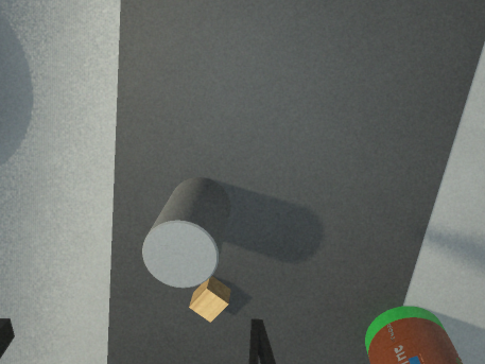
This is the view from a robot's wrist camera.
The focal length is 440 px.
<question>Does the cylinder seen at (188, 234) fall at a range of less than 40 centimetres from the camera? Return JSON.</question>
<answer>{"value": true}</answer>
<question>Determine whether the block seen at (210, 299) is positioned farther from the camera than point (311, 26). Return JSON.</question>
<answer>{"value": true}</answer>
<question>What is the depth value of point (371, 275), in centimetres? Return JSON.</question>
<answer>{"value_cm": 35.3}</answer>
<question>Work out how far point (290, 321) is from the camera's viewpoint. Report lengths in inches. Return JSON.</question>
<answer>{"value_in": 14.7}</answer>
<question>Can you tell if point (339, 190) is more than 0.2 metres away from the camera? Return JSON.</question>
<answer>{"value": true}</answer>
